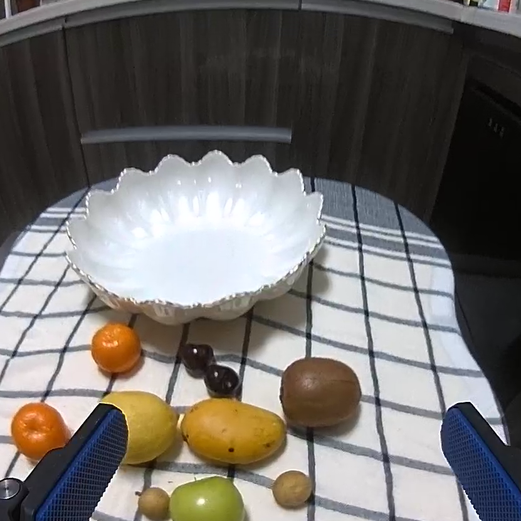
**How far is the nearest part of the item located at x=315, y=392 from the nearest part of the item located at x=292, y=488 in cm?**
3.9

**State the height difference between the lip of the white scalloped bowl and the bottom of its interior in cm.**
6.2

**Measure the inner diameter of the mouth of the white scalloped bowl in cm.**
27.1

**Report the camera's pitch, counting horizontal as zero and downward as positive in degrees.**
38

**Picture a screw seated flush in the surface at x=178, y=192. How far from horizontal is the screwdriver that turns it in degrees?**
45

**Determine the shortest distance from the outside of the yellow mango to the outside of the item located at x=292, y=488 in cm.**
1.9

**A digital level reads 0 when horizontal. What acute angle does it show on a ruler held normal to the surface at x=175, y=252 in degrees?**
88

